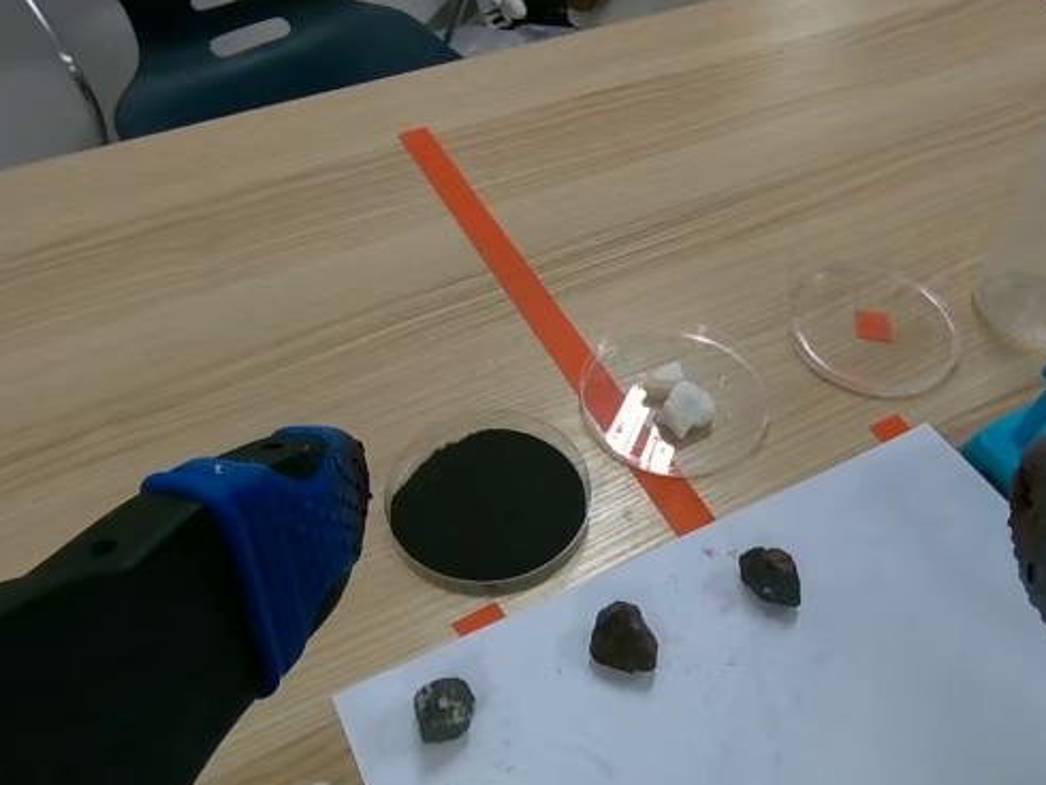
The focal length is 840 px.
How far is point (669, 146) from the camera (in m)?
0.533
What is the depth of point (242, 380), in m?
0.400
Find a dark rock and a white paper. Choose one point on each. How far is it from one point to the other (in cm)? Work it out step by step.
Dark rock: at (624, 645), depth ≈ 31.9 cm
White paper: at (884, 777), depth ≈ 31.1 cm
Gap across the image ≈ 10.8 cm
Depth gap = 31.9 − 31.1 = 0.8 cm
Straight-line distance = √(gap across the image² + depth gap²) = √(10.8² + 0.8²) = 10.8 cm
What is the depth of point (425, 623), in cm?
33.5
